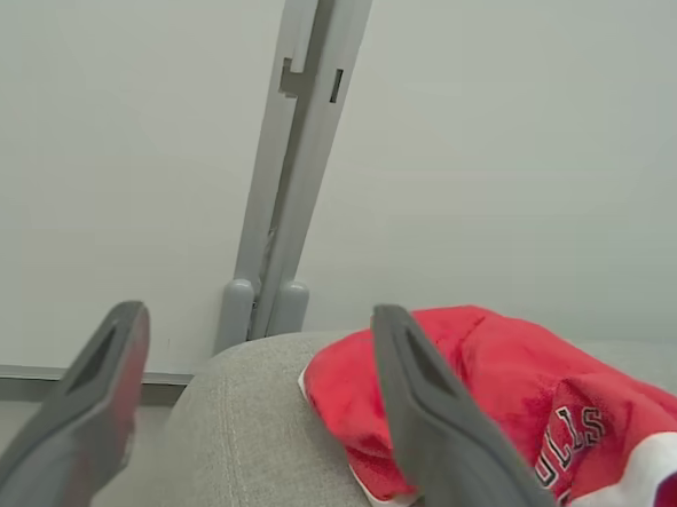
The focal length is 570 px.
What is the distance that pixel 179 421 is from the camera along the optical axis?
0.399 m

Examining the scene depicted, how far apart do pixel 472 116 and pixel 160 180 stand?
35.7cm

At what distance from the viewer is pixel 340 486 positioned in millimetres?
306

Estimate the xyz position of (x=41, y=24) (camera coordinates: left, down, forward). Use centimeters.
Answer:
(27.7, -21.7, 49.5)

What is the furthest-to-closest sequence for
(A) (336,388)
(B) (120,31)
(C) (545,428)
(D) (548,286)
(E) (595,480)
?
1. (D) (548,286)
2. (B) (120,31)
3. (A) (336,388)
4. (C) (545,428)
5. (E) (595,480)

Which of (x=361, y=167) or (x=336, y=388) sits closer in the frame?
(x=336, y=388)

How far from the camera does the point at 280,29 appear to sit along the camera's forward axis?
567 millimetres

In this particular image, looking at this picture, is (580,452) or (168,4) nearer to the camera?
(580,452)

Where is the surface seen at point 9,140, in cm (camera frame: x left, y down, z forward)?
(33.3, -11.7, 52.9)

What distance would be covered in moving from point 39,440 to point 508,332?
1.054ft

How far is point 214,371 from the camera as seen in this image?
413mm

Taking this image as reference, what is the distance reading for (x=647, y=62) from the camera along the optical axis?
2.299ft

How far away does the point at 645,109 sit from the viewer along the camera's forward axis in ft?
2.396

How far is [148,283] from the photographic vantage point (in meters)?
0.651

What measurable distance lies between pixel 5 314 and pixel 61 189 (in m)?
0.179

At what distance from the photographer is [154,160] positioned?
58.6 cm

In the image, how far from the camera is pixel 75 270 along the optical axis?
0.616 metres

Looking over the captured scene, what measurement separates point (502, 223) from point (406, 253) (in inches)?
4.96

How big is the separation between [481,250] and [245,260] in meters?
0.308

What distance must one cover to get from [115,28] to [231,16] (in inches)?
4.47

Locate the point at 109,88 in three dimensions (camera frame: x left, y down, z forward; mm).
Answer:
(228, -167, 539)

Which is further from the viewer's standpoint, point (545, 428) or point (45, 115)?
point (45, 115)

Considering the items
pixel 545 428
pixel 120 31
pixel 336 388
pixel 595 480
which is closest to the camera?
pixel 595 480
